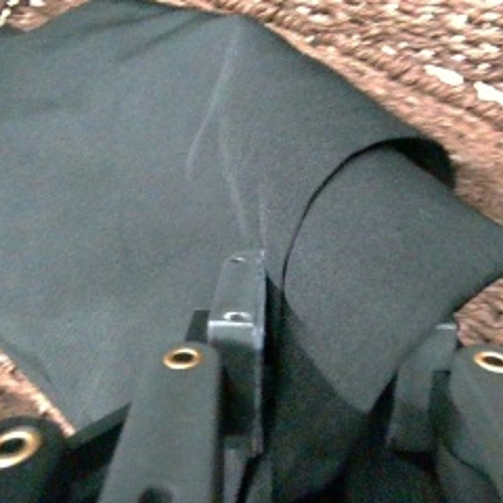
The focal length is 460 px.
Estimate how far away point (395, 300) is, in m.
0.074
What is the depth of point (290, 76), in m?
0.123
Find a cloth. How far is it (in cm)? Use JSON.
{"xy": [141, 143], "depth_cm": 14.8}
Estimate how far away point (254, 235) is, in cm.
9.9
